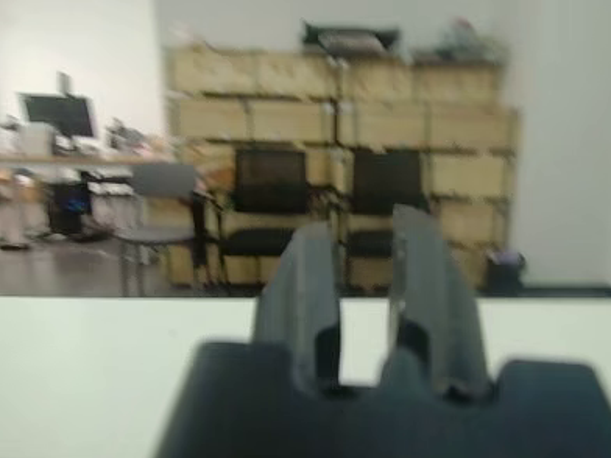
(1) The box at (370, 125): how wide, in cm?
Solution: 25.8 cm
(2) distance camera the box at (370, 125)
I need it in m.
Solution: 2.717 m
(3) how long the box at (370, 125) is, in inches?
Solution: 20.0 in
